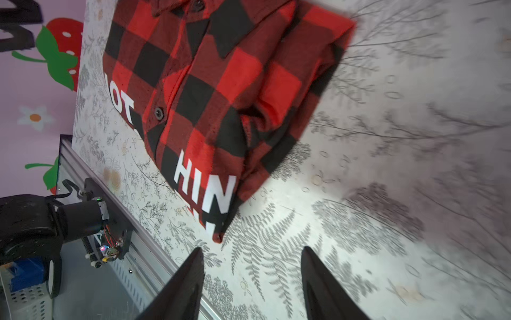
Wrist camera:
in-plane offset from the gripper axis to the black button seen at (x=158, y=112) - Left by 9.5 centimetres; up by 4.2 centimetres
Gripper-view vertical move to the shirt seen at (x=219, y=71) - Up
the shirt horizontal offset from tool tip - Left by 2.6 centimetres
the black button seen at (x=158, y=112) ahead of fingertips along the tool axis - 12.4 centimetres
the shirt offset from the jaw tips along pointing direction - 10.2 centimetres
